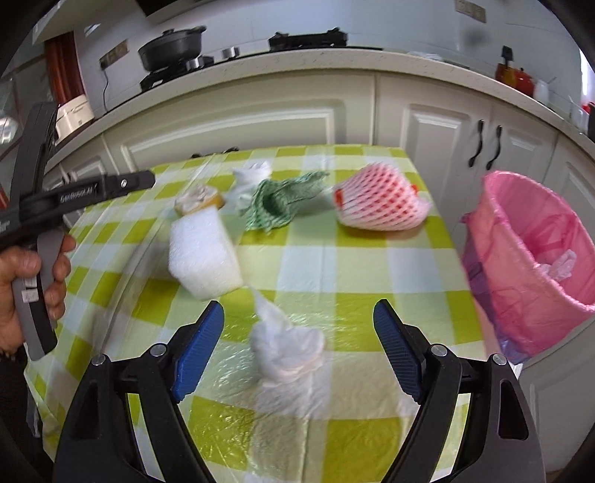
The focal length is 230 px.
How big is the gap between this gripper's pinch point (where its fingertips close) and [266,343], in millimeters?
38

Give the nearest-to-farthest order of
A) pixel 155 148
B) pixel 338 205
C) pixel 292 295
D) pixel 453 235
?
pixel 292 295 → pixel 338 205 → pixel 155 148 → pixel 453 235

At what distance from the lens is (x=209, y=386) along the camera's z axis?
0.16 metres

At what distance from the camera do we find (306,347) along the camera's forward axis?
14.1 centimetres

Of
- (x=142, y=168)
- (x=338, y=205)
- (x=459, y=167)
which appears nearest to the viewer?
(x=338, y=205)

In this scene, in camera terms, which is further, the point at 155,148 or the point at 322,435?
the point at 155,148

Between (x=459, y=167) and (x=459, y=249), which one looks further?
(x=459, y=249)

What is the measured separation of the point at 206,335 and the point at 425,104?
521 millimetres

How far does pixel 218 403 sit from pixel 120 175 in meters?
0.21

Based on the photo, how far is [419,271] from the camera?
21.3 cm

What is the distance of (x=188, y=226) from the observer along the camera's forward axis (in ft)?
0.66

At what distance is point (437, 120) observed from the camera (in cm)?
37.6

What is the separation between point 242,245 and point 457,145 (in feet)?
1.69

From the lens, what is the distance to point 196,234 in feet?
0.63

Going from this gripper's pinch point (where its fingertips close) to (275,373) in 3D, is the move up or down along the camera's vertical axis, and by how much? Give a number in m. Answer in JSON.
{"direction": "down", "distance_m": 0.047}

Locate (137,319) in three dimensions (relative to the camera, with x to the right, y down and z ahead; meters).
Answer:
(-0.183, 0.084, 0.203)

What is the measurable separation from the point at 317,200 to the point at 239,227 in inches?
4.33

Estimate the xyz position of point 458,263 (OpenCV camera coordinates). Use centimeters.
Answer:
(18.0, 2.0, 21.3)

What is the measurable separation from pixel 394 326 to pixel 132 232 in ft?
1.30

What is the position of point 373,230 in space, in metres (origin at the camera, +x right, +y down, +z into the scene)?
(0.087, -0.017, 0.259)

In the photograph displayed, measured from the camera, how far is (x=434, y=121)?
37.8cm

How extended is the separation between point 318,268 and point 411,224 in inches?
4.30

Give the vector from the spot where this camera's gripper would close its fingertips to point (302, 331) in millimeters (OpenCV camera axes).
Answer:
(1, 22, 18)

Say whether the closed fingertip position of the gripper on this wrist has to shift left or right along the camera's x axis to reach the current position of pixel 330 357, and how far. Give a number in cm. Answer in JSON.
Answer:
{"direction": "right", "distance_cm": 2.4}

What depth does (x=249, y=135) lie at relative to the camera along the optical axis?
0.46 metres

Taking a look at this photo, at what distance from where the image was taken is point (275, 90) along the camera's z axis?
0.38 metres

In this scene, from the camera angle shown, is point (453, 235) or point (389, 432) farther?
point (453, 235)
